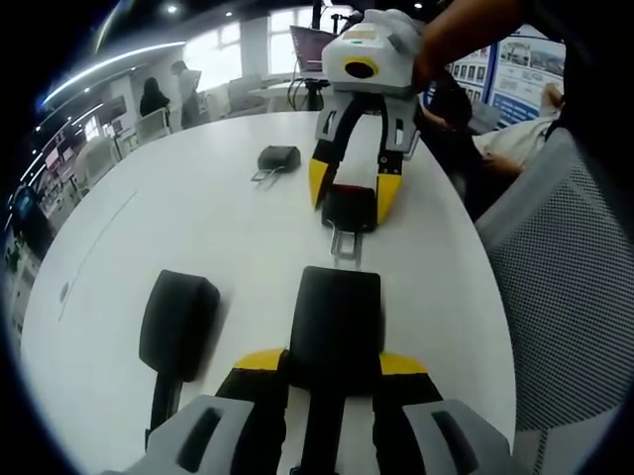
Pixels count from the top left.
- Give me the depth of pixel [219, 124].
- Approximately 53.8 centimetres
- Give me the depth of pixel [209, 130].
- Approximately 49.7 centimetres
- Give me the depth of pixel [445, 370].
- Approximately 11.0 centimetres
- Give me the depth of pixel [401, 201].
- Approximately 22.6 centimetres
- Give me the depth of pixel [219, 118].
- Approximately 293.1 centimetres
